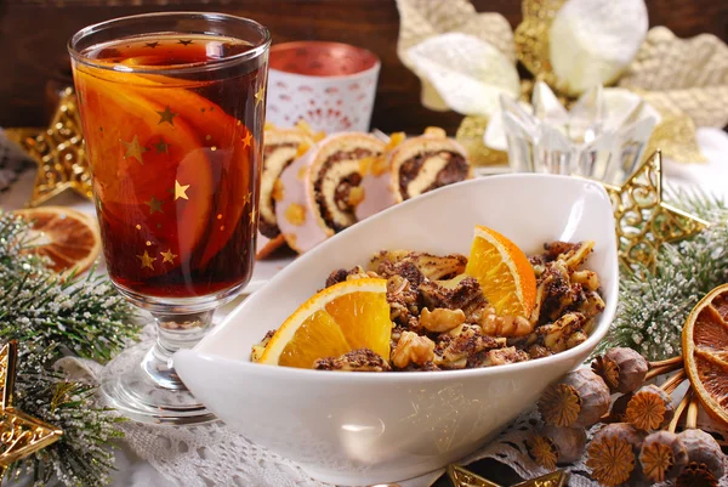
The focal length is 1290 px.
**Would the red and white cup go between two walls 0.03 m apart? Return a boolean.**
False

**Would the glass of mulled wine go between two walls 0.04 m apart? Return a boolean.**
False

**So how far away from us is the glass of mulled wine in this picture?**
Roughly 0.465 m.

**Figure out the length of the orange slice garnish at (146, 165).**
Roughly 0.077 m.

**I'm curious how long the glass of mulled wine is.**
Roughly 0.151 m.

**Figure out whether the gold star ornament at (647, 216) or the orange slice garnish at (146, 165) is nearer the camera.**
The orange slice garnish.

